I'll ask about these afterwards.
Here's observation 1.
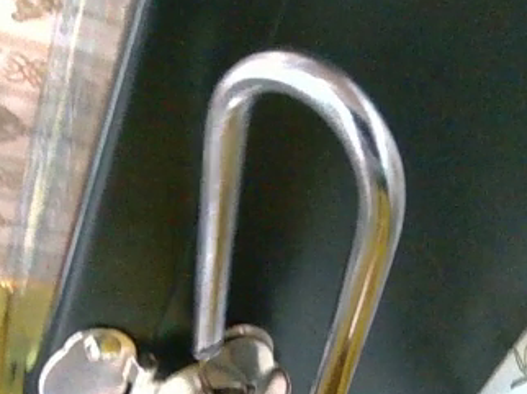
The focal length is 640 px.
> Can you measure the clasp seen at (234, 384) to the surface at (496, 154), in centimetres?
My estimate is 5.2 centimetres.
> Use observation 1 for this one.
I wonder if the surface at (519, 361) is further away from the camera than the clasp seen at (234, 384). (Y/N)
Y
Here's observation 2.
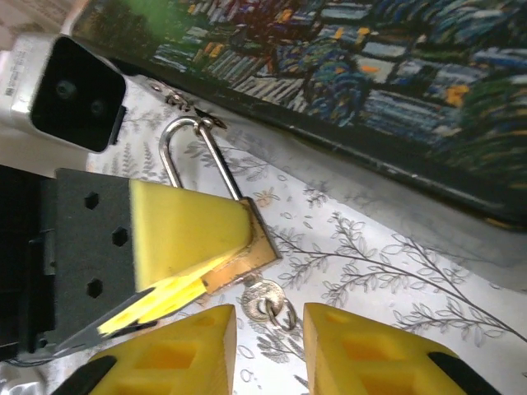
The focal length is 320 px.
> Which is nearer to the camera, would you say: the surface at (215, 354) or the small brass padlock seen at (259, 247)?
The surface at (215, 354), by the look of it.
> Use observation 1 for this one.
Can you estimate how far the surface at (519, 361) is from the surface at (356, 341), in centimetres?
approx 5.7 centimetres
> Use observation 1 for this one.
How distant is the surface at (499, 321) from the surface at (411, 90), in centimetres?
Around 5.4 centimetres, point to point.
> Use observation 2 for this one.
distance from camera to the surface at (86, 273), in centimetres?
The depth is 9.9 centimetres.
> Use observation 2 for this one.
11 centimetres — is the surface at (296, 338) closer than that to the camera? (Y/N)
N
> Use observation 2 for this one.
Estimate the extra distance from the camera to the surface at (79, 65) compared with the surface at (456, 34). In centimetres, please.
It's 7.0 centimetres farther away.
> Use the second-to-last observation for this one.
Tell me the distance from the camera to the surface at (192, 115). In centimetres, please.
Close to 8.4 centimetres.
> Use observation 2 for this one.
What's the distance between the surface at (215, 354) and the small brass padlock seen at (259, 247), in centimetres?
roughly 5.0 centimetres
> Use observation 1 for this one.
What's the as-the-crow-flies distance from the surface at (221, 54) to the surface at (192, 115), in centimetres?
0.9 centimetres
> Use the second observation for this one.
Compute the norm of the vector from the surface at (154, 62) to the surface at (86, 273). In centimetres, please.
Around 8.3 centimetres, point to point.
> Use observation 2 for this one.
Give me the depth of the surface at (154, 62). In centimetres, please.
12.6 centimetres.
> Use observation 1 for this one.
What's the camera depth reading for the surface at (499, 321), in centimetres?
11.6 centimetres, roughly.
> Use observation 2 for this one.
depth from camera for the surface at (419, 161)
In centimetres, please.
Looks like 6.3 centimetres.
